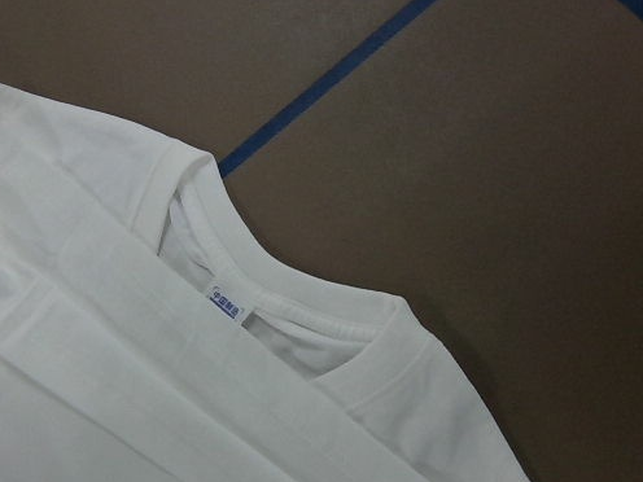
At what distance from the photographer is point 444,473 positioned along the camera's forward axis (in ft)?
0.928

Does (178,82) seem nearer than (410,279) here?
No

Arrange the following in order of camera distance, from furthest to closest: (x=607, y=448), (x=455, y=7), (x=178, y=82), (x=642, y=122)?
(x=178, y=82), (x=455, y=7), (x=642, y=122), (x=607, y=448)

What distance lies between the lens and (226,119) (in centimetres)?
35.3

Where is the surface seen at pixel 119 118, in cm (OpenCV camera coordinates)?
(-12.5, -7.6, 37.0)

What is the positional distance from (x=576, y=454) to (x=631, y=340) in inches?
2.30

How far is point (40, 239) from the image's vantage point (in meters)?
0.363

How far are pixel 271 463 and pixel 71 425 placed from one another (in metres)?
0.118

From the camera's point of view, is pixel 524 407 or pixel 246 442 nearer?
pixel 524 407

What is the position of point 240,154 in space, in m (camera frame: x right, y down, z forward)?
(-0.047, -0.050, 0.344)

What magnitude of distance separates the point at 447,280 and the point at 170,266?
153mm

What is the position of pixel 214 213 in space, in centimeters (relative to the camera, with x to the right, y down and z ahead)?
(-6.0, -1.6, 33.5)

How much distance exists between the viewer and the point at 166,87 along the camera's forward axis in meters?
0.369

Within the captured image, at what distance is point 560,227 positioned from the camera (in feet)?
0.980

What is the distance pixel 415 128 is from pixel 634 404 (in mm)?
172

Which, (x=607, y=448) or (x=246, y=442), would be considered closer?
(x=607, y=448)

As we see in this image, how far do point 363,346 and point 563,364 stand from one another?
9.5 centimetres

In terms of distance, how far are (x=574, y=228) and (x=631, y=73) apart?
0.087 meters

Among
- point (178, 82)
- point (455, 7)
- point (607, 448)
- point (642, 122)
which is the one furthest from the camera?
point (178, 82)

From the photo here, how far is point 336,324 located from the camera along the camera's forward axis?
1.007 feet

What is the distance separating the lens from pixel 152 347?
33.0 cm

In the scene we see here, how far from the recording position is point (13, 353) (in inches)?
13.84

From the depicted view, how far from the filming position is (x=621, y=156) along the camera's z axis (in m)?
0.299
